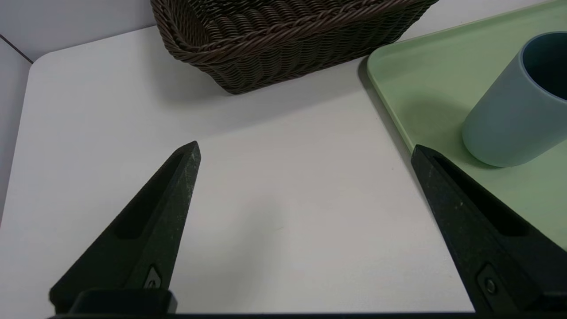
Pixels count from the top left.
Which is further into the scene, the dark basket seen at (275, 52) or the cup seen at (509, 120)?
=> The dark basket.
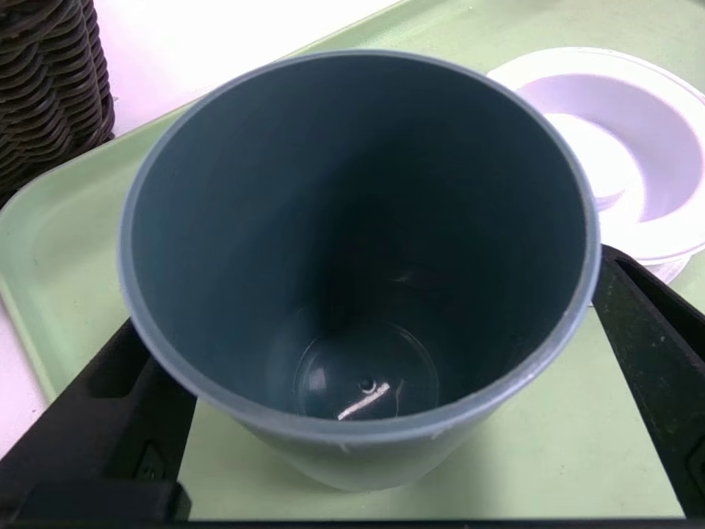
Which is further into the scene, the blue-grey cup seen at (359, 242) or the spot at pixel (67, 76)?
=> The spot at pixel (67, 76).
